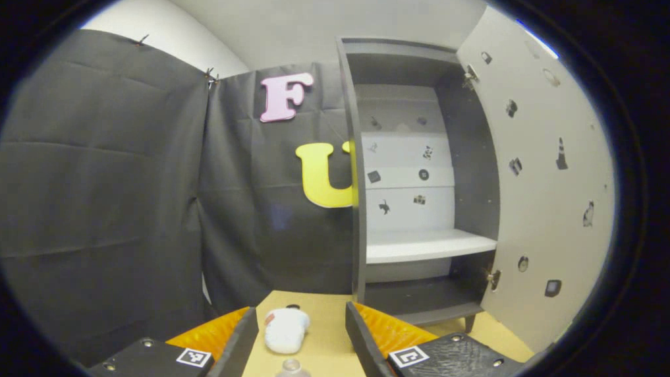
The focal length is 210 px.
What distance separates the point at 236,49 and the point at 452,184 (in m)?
3.384

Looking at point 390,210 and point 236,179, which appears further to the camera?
point 236,179

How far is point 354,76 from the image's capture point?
2.431ft

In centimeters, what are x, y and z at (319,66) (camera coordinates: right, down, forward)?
(-6.3, -93.1, 119.0)

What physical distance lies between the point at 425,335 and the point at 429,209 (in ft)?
2.480

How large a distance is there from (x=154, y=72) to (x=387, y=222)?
4.963ft

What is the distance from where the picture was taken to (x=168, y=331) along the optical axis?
1.728 feet

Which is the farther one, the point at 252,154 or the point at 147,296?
the point at 252,154

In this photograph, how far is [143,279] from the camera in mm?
541

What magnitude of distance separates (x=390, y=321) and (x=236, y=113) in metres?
1.356

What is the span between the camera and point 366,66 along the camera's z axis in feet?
2.094

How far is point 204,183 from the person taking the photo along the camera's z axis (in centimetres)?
102.0

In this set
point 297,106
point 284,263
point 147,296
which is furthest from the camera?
point 297,106

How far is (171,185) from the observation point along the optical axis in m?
0.834

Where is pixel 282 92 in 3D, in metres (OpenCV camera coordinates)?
(-0.297, -0.673, 1.139)

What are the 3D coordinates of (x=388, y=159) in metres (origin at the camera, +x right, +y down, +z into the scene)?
(0.210, -0.127, 0.798)

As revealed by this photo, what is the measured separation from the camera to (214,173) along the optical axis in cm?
103.1

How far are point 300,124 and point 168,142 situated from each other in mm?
740

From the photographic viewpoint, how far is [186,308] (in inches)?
27.53

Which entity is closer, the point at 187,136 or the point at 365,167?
the point at 365,167

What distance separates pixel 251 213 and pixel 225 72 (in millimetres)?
2393

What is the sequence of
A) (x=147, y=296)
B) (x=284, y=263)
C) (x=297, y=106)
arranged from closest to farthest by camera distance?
(x=147, y=296)
(x=284, y=263)
(x=297, y=106)

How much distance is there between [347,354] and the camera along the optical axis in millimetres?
454
